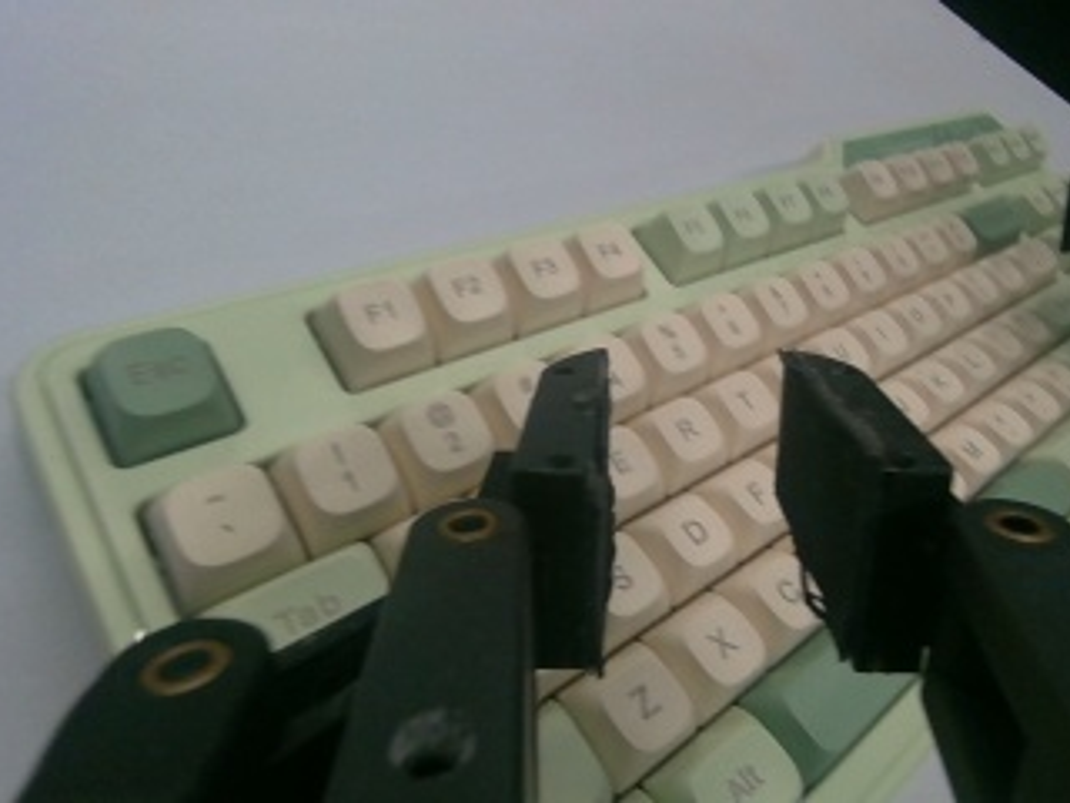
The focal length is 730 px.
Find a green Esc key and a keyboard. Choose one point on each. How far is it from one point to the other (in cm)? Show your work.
Green Esc key: pixel (155, 386), depth ~ 11.2 cm
Keyboard: pixel (255, 426), depth ~ 12.4 cm
Offset across the image ~ 1.2 cm
Depth offset = 12.4 - 11.2 = 1.2 cm
Straight-line distance = sqrt(offset across the image**2 + depth offset**2) = sqrt(1.2**2 + 1.2**2) = 1.7 cm
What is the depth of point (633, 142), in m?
0.272
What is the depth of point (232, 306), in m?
0.135
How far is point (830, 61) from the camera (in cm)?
38.0
